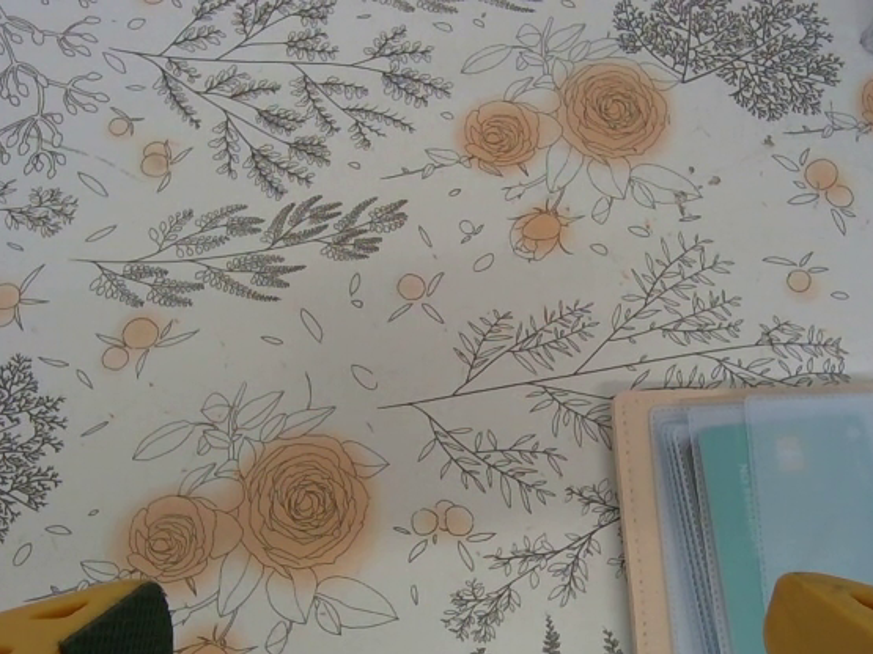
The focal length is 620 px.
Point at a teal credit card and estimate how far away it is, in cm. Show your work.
Location: (722, 447)
Endpoints: (721, 584), (760, 578)
Size in pixels = √((760 - 721)² + (584 - 578)²) = 39 px
Physical size ≈ 1.2 cm
Distance = focal length · physical size / size in pixels = 620 · 1.2 / 39 = 19.1 cm
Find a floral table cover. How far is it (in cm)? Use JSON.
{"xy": [321, 271], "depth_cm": 20.8}
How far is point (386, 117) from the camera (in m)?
0.220
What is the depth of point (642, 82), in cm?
22.5
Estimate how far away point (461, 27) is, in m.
0.228
